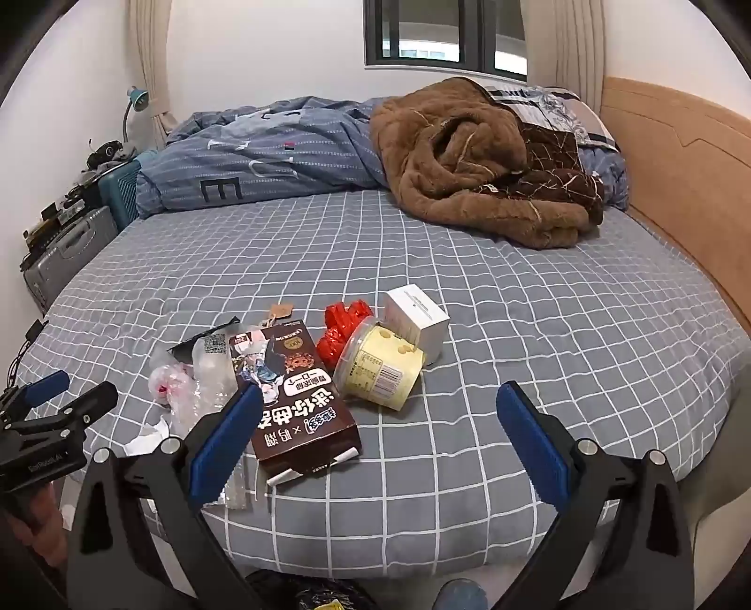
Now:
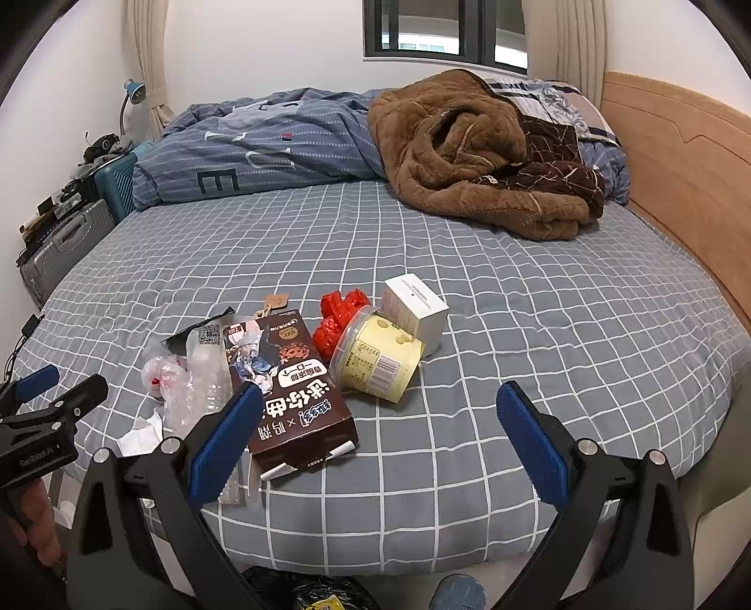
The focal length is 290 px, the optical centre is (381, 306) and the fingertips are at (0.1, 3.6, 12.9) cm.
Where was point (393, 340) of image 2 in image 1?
[395, 350]
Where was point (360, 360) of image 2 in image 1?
[363, 369]
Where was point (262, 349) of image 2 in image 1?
[267, 359]
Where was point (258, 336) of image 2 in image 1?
[264, 346]
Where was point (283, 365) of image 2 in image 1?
[289, 374]
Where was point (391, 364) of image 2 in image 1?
[393, 373]
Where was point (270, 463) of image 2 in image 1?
[276, 469]
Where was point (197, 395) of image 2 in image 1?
[205, 403]
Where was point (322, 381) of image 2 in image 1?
[326, 389]
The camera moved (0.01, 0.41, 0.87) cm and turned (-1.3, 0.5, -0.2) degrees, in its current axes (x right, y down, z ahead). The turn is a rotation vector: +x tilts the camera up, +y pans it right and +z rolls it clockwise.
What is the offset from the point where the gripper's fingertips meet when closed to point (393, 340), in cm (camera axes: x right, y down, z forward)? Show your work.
Same point in image 1: (395, 350)
Lens distortion: small
With the camera's turn undone = (395, 350) rotated by (1.3, -0.5, 0.2) degrees = (392, 343)
Shift in y = 343 - 340 = 3 px, too small to triangulate
Depth ≈ 25.9 cm
Right of the camera = (x - centre x) · depth / focal length = (393 - 381) · 25.9 / 290 = 1.1 cm
Down from the camera = (y - centre y) · depth / focal length = (340 - 306) · 25.9 / 290 = 3.0 cm
From the fingertips = (right, down, depth) - fingertips = (1.1, 3.0, 25.9) - (0.1, 3.6, 12.9) = (1.0, -0.6, 13.0) cm
If I closed now, would that point be between the fingertips? no
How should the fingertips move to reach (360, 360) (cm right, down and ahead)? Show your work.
Same point in image 1: (363, 369)
Lens distortion: small
With the camera's turn undone = (363, 369) rotated by (1.3, -0.5, 0.2) degrees = (360, 362)
Shift in y = 362 - 360 = 2 px, too small to triangulate
Depth ≈ 25.0 cm
Right of the camera = (x - centre x) · depth / focal length = (360 - 381) · 25.0 / 290 = -1.8 cm
Down from the camera = (y - centre y) · depth / focal length = (360 - 306) · 25.0 / 290 = 4.7 cm
From the fingertips = (right, down, depth) - fingertips = (-1.8, 4.7, 25.0) - (0.1, 3.6, 12.9) = (-1.9, 1.1, 12.1) cm
If I closed now, would that point be between the fingertips? no
